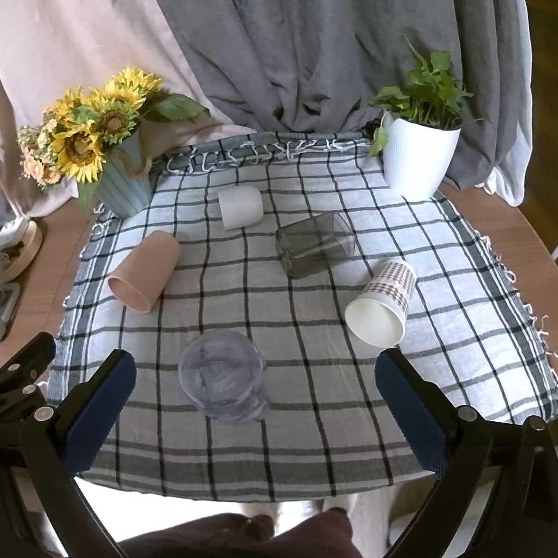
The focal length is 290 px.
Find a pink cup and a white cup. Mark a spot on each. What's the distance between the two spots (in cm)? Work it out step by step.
Pink cup: at (143, 276), depth ~ 35.3 cm
White cup: at (240, 206), depth ~ 42.6 cm
Difference in the image plane ~ 15.7 cm
Depth difference = 42.6 - 35.3 = 7.3 cm
Distance = sqrt(difference in the image plane**2 + depth difference**2) = sqrt(15.7**2 + 7.3**2) = 17.3 cm
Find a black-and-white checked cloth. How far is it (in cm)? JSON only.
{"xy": [298, 330], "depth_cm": 34.2}
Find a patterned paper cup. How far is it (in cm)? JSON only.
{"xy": [384, 303], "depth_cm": 26.9}
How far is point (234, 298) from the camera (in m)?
0.383
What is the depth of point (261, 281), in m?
0.394
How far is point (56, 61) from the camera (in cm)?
35.5
